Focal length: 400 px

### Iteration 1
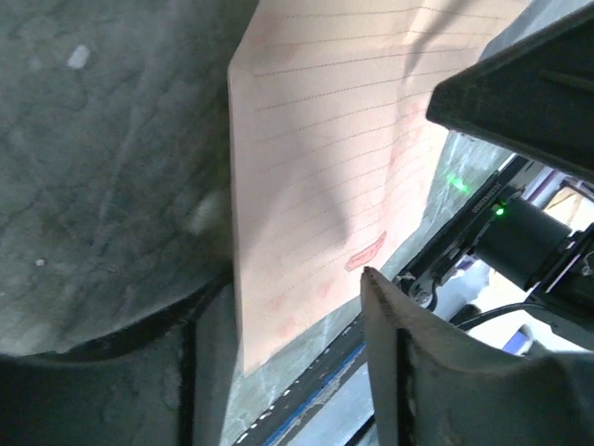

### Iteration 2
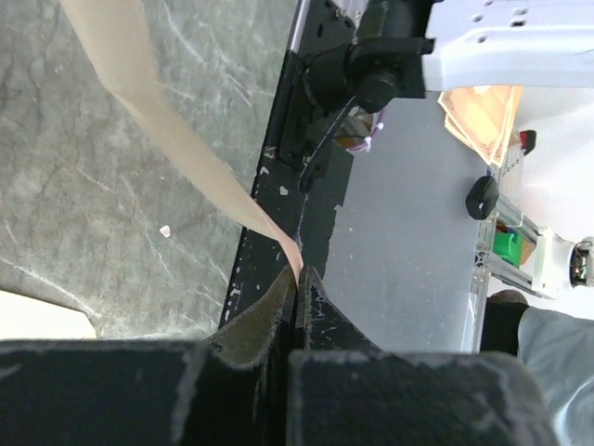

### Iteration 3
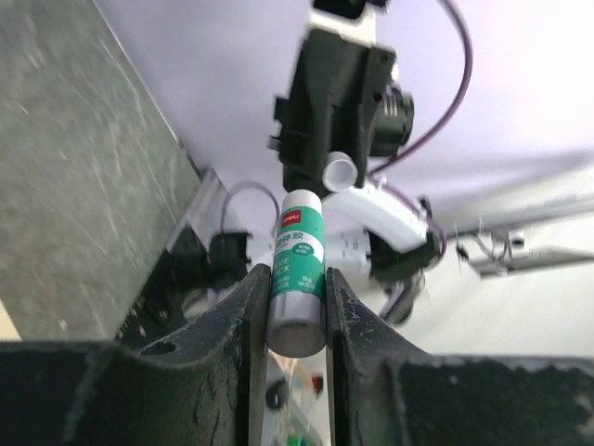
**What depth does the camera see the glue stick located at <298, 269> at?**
Around 13.5 cm.

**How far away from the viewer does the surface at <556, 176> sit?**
Somewhere near 90.4 cm.

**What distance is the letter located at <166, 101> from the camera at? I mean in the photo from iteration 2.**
Roughly 33.6 cm.

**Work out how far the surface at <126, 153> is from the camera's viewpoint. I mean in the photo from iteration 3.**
Depth: 66.1 cm.

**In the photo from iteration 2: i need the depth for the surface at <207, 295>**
36.6 cm or so.

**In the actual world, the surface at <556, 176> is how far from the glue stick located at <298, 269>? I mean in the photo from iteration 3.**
Approximately 98.9 cm.

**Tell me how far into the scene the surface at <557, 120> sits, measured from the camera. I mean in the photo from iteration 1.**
It's about 11.1 cm away.

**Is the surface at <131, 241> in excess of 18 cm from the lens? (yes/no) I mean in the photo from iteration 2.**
yes

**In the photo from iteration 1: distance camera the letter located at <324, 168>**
The camera is 14.6 cm from the letter located at <324, 168>.

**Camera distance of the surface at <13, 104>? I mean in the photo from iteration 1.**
It's roughly 7.3 cm from the lens.

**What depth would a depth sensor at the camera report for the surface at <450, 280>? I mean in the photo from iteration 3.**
I'd estimate 132.4 cm.

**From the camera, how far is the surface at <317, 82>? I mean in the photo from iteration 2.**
About 40.9 cm.

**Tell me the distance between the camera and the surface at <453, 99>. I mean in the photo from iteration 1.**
Close to 12.7 cm.

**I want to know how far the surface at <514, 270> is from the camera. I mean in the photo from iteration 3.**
It's about 75.9 cm away.

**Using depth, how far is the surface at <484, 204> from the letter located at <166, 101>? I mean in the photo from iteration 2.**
About 57.6 cm, straight-line.

